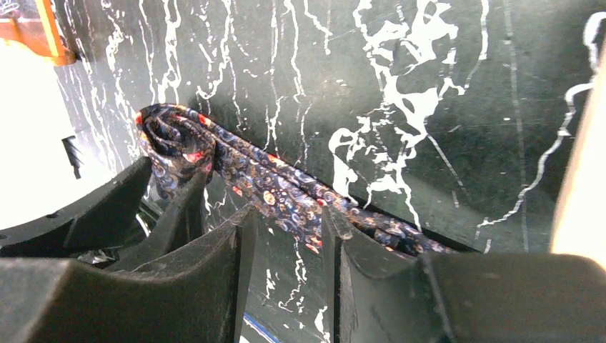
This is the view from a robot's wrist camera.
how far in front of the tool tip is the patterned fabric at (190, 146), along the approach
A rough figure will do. Approx. 110 mm
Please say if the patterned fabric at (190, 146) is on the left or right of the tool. Left
